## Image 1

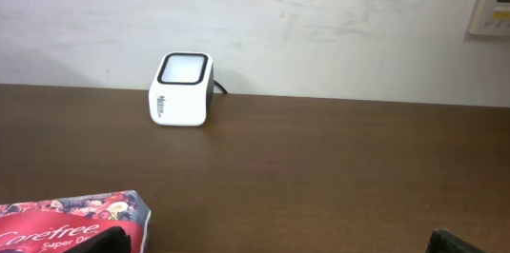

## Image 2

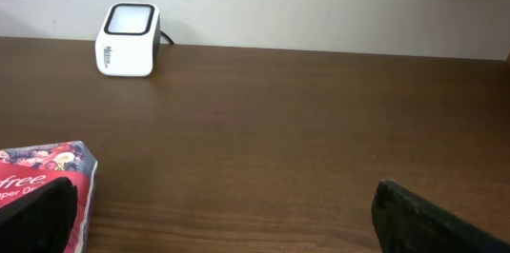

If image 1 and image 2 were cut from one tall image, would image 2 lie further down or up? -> down
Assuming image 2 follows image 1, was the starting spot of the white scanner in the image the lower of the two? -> yes
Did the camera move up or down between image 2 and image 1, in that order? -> up
